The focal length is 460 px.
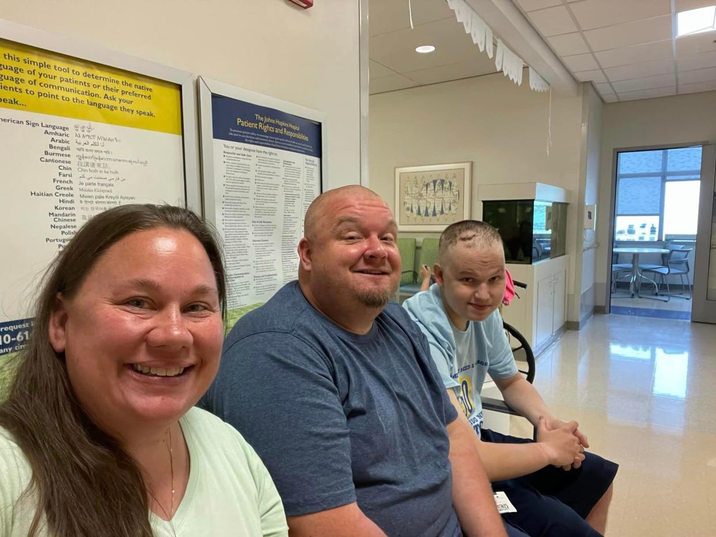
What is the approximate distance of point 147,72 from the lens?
40.9 inches

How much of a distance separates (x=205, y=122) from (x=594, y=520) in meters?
1.82

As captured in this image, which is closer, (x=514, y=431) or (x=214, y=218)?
(x=214, y=218)

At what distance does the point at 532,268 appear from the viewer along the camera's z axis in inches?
168

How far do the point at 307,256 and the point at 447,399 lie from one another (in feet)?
1.87

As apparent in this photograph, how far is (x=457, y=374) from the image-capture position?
1590 mm

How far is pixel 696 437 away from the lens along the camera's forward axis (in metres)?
2.87

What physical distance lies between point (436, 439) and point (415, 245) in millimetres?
4920

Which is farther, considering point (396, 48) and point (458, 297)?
point (396, 48)

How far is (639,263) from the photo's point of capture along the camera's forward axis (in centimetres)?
858

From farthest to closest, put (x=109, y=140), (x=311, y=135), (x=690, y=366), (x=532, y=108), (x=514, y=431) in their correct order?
(x=532, y=108) → (x=690, y=366) → (x=514, y=431) → (x=311, y=135) → (x=109, y=140)

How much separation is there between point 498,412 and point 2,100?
2.05 m

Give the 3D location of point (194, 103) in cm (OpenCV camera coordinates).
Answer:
(-42, -42, 117)

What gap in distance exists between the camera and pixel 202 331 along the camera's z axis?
0.72m

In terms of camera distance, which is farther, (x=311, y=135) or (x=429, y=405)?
(x=311, y=135)

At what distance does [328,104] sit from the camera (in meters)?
1.64

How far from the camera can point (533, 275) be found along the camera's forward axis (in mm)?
4270

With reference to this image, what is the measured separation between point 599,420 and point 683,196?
25.2 ft

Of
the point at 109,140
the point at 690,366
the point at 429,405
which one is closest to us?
the point at 109,140

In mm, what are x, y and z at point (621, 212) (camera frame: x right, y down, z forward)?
(5497, -1171, 9523)

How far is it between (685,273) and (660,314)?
102 inches

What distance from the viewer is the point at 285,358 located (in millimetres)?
950

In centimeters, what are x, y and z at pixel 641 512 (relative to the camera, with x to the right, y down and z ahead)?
(136, 117, 219)
